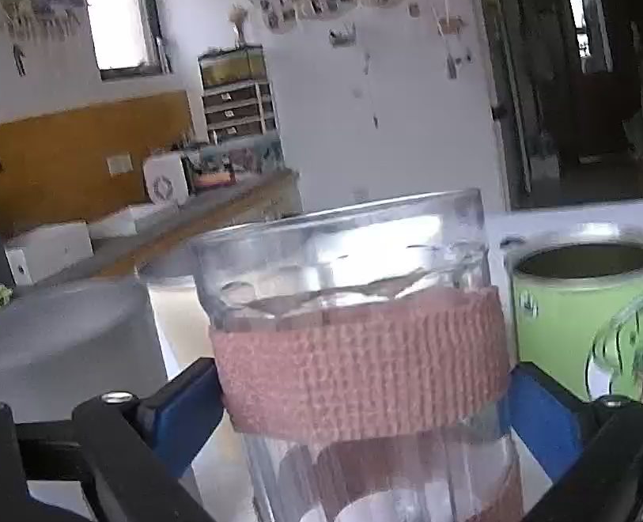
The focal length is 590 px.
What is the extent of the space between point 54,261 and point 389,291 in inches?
70.08

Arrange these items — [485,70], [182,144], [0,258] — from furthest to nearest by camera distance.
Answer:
[182,144] > [485,70] > [0,258]

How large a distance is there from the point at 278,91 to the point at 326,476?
9.646 feet

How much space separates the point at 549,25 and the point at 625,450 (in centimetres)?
441.7

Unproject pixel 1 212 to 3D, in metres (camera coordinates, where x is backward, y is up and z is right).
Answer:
(-1.947, 0.164, -1.184)

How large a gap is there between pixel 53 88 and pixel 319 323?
248.8 centimetres

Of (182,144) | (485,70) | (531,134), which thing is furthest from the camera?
(531,134)

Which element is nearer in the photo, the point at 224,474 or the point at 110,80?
the point at 224,474

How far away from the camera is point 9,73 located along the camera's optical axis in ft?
6.510

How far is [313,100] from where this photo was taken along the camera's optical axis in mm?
2850

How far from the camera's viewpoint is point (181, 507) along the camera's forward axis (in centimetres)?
6.9

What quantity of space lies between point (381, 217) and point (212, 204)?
2185 mm

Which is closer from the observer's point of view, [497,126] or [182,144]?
[497,126]

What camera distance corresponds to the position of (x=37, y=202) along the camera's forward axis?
2112mm

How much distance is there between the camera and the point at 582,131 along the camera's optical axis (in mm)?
3893

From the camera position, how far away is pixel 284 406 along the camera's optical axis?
113 mm

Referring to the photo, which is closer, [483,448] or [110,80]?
[483,448]

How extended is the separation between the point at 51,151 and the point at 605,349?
7.797 ft

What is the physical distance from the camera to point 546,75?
152.90 inches

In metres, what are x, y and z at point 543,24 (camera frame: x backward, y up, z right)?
(-3.825, 1.719, 1.600)

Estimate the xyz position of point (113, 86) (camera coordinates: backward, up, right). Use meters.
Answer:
(-2.553, 0.798, -0.983)

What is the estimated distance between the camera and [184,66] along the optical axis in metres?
3.030

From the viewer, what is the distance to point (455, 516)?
0.115 m
